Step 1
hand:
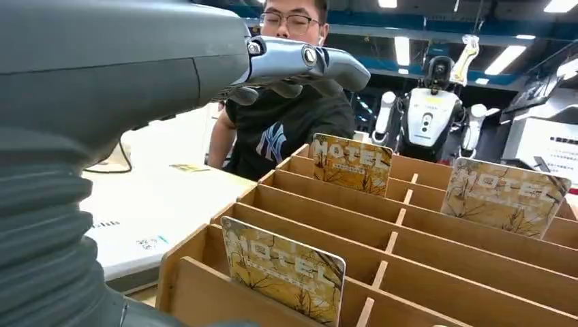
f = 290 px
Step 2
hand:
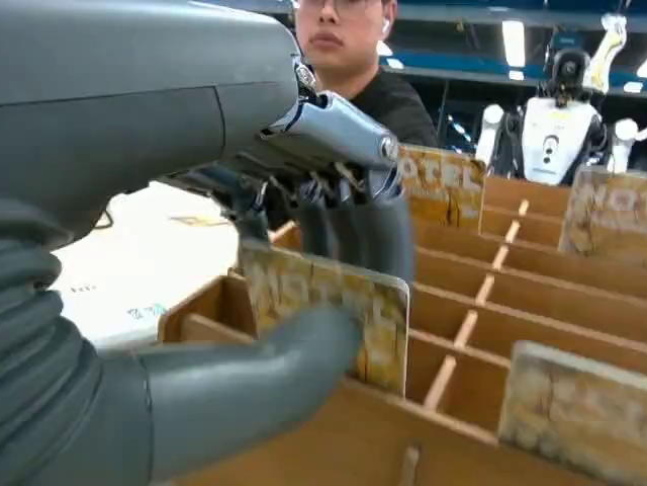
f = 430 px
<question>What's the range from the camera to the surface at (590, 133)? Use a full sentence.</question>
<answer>The distance from the camera to the surface at (590, 133) is 1.52 metres.</answer>
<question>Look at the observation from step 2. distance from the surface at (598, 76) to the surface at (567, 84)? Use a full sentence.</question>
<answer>As the crow flies, the surface at (598, 76) to the surface at (567, 84) is 0.11 metres.</answer>
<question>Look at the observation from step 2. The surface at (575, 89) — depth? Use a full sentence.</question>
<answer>The scene depth at the surface at (575, 89) is 1.49 metres.</answer>
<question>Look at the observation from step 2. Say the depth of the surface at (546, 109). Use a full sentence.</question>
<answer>The surface at (546, 109) lies at roughly 1.55 metres from the camera.</answer>
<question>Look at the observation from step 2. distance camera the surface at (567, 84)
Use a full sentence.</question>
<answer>The surface at (567, 84) sits 1.49 metres from the camera.</answer>
